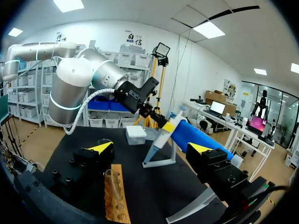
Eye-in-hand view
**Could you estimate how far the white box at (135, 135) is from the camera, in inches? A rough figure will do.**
22 in

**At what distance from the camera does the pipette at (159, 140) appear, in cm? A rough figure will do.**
31 cm

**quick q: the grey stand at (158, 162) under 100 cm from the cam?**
yes

